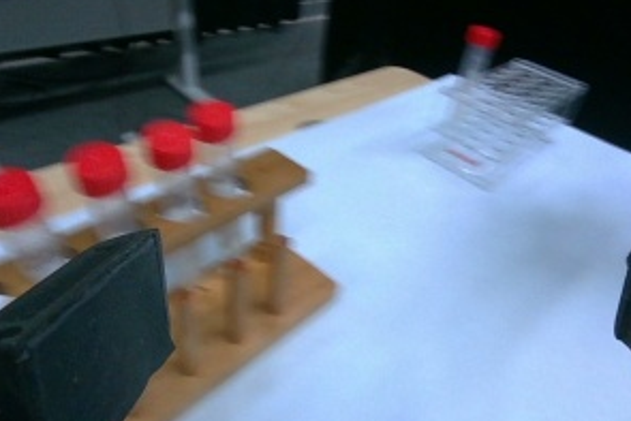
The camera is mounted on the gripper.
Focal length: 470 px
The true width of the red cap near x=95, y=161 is 17 mm.
